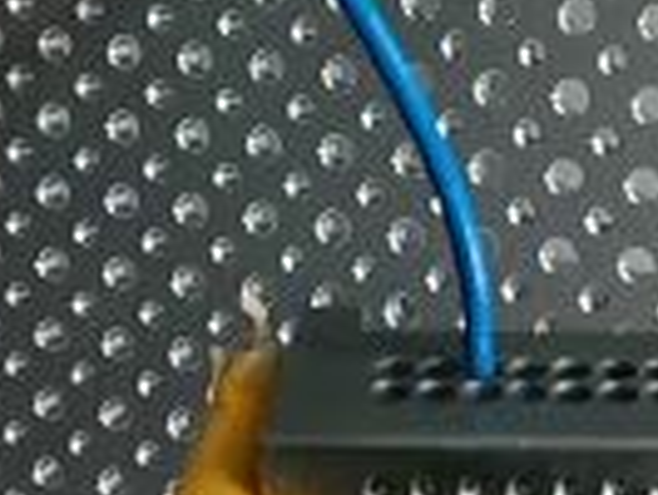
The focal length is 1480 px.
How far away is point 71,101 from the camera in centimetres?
40.7

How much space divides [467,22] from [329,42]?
37 mm

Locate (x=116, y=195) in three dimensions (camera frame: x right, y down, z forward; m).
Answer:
(-0.057, -0.014, 0.412)

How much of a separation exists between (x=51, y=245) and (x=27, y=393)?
44mm

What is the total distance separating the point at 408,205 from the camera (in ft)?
1.248

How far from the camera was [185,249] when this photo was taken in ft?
1.328

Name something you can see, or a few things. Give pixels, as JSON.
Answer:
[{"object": "grey perforated connector", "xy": [526, 398]}]

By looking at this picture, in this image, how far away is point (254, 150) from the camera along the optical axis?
1.293ft

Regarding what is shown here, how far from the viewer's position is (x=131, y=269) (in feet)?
1.363

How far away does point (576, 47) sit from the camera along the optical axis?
14.05 inches

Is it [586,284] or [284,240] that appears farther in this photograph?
[284,240]

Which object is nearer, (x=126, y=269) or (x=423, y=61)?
(x=423, y=61)

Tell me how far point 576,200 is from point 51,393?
0.528ft

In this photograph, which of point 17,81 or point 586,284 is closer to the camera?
point 586,284

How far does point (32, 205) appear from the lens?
0.418m

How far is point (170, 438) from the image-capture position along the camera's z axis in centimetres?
41.9

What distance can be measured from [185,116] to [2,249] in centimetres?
6.8

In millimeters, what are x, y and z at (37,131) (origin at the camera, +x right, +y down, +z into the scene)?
(-78, -32, 413)
